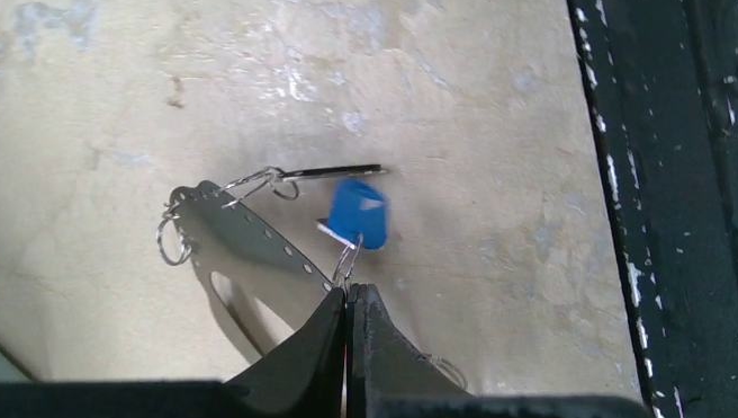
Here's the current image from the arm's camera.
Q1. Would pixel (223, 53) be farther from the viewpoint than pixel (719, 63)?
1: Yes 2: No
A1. 1: Yes

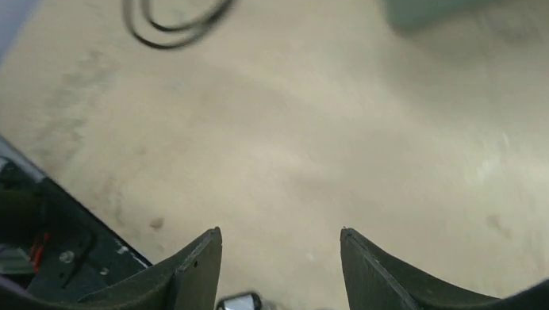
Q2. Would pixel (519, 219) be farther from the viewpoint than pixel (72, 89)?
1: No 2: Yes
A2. 1: No

